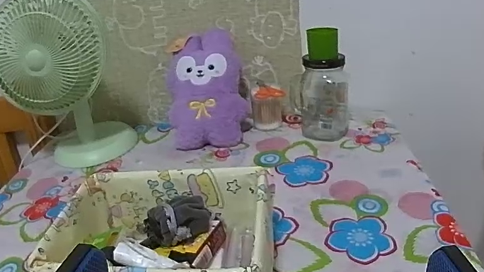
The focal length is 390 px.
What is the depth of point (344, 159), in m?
0.60
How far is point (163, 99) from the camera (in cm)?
79.0
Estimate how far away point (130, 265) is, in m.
0.30
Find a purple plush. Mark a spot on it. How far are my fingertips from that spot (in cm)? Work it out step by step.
Where the fingertips would meet: at (269, 245), depth ≈ 12.9 cm
Purple plush: at (205, 91), depth ≈ 65.7 cm
Ahead = object depth - fingertip depth = 65.7 - 12.9 = 52.8 cm
Right of the fingertips ≈ -10.5 cm
Down from the fingertips ≈ -11.6 cm
Straight-line distance = √(ahead² + right² + down²) = √(52.8² + (-10.5)² + (-11.6)²) = 55.1 cm
